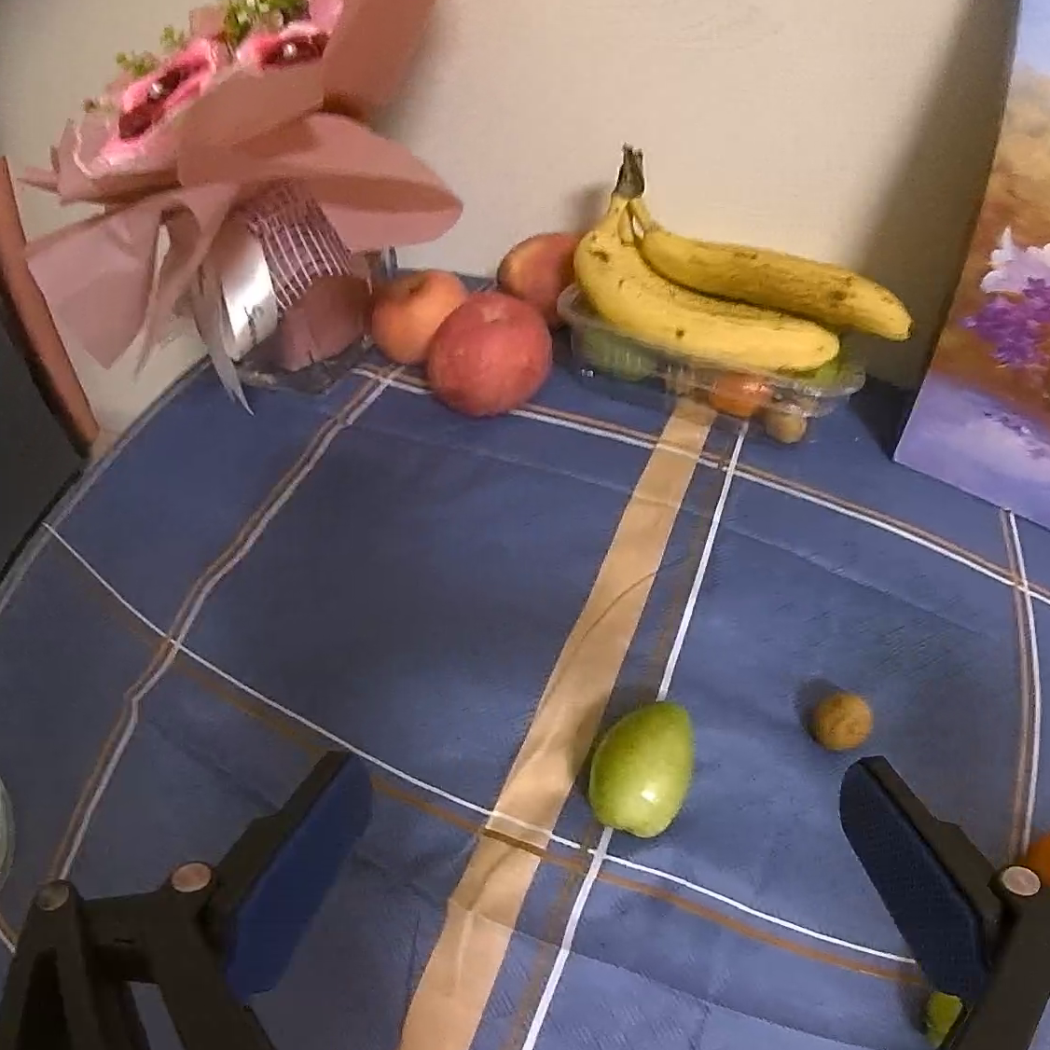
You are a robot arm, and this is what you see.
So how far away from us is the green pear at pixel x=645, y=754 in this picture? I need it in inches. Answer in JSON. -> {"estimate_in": 7.6}
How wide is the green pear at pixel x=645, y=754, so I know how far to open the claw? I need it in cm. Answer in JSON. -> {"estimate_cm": 3.6}
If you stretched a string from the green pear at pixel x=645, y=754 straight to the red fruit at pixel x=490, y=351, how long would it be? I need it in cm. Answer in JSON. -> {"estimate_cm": 23.3}
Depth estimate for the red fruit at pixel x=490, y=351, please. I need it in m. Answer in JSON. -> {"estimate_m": 0.300}
